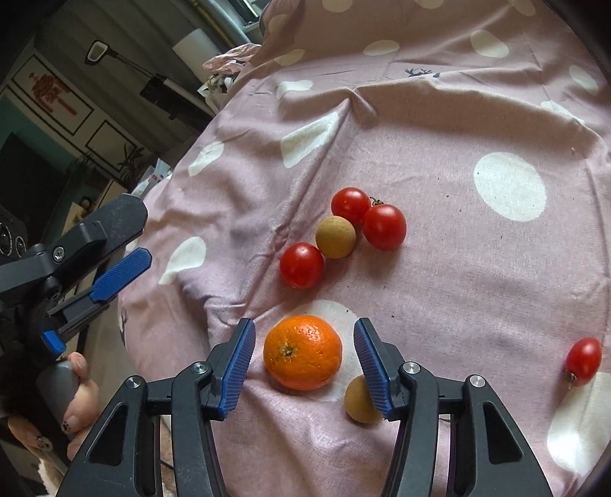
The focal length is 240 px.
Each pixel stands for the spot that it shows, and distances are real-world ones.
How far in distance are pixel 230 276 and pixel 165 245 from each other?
0.16 metres

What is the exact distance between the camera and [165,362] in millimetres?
187

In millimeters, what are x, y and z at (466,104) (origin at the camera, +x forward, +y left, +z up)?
(139, -145, 142)

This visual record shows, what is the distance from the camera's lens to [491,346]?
0.313 ft

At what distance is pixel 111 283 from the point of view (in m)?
0.13

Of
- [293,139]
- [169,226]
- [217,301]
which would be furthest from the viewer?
[169,226]

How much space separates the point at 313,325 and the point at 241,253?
94 millimetres

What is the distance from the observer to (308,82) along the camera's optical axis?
0.972 ft

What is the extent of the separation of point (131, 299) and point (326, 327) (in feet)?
0.90

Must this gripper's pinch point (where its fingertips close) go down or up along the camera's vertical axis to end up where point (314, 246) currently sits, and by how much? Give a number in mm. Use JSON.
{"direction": "up", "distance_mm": 48}

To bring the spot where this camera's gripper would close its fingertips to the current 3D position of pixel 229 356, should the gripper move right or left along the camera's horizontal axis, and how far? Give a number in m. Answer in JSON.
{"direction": "left", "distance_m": 0.031}

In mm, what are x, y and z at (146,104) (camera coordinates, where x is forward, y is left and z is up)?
(1174, 1189, 1185)

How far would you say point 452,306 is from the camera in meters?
0.12

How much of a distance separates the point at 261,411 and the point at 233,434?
0.122 feet

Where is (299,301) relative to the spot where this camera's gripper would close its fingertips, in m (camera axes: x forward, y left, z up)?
(0.032, 0.004, 0.009)

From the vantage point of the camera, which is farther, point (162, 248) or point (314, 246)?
point (162, 248)

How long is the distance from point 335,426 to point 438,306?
88 mm

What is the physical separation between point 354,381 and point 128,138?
2430mm

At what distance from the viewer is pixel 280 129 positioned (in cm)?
24.2

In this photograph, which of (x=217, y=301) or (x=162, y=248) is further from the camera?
(x=162, y=248)

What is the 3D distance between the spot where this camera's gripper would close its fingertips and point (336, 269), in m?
0.05

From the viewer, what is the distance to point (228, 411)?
0.07 metres

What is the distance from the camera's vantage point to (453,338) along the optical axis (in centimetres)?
10.9

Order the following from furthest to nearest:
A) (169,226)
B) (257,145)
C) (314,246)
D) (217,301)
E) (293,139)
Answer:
(169,226) > (257,145) > (293,139) > (314,246) > (217,301)

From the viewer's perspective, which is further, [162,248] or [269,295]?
[162,248]

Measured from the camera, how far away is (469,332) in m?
0.11

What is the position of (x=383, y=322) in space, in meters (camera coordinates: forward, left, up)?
(0.132, -0.047, -0.036)
